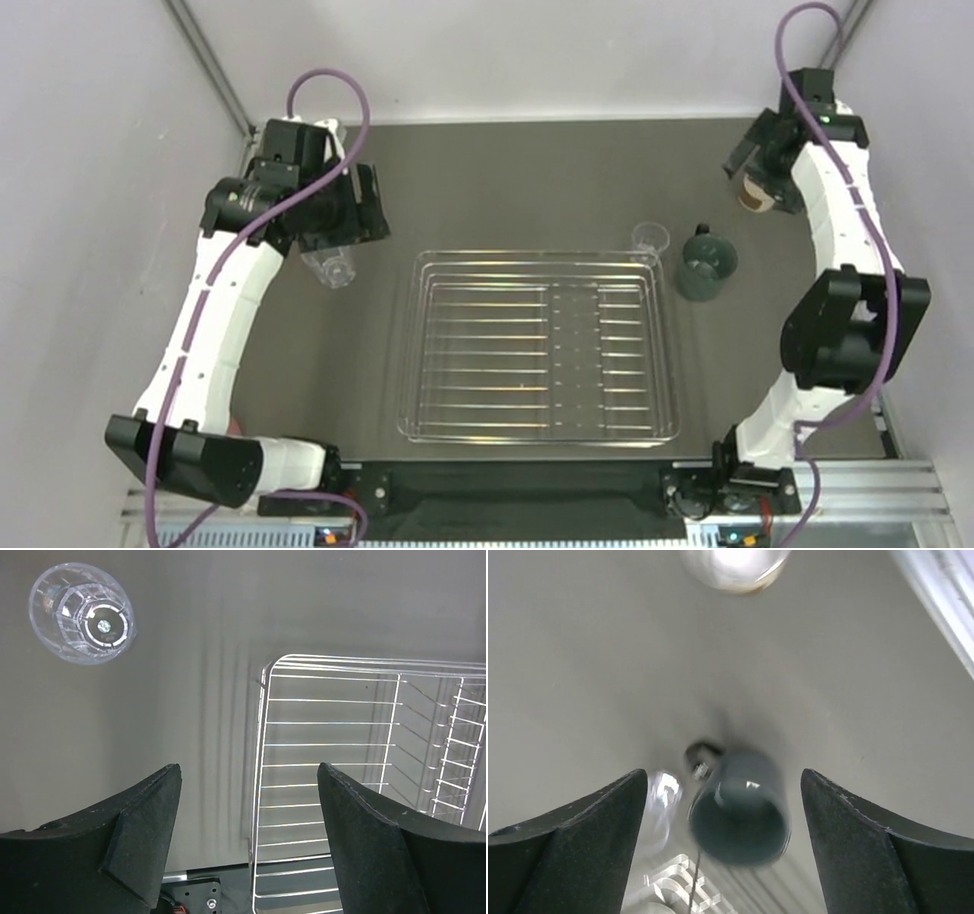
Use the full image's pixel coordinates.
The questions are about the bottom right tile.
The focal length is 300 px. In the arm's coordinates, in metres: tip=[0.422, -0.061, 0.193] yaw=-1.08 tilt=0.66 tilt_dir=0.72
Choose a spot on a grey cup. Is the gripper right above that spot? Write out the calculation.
Grey cup: at (743, 807)
Where the gripper would land: (752, 716)
Gap right in the picture ≈ -0.007 m
Gap up in the picture ≈ -0.105 m
Picture right, in the arm's axes = (cos(yaw), sin(yaw)) = (cos(-1.08), sin(-1.08)) = (0.471, -0.882)
Picture up, in the arm's axes = (-sin(yaw), cos(yaw)) = (0.882, 0.471)
Move = gap right × picture right + gap up × picture up = -0.007 × (0.471, -0.882) + (-0.105) × (0.882, 0.471) = (-0.096, -0.043) m
New position = tip + move = (0.422, -0.061) + (-0.096, -0.043) = (0.326, -0.104) m
Length of the move = √((-0.096)² + (-0.043)²) = 0.105 m
Lined up (within 0.02 m)? 0.105 ≥ 0.02, so no
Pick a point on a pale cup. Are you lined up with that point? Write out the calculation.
Pale cup: at (735, 565)
Where the gripper would land: (752, 716)
Gap right in the picture ≈ -0.019 m
Gap up in the picture ≈ 0.141 m
Picture right, in the arm's axes = (cos(yaw), sin(yaw)) = (cos(-1.08), sin(-1.08)) = (0.471, -0.882)
Picture up, in the arm's axes = (-sin(yaw), cos(yaw)) = (0.882, 0.471)
Move = gap right × picture right + gap up × picture up = -0.019 × (0.471, -0.882) + 0.141 × (0.882, 0.471) = (0.115, 0.083) m
New position = tip + move = (0.422, -0.061) + (0.115, 0.083) = (0.537, 0.022) m
Length of the move = √(0.115² + 0.083²) = 0.142 m
Lined up (within 0.02 m)? 0.142 ≥ 0.02, so no
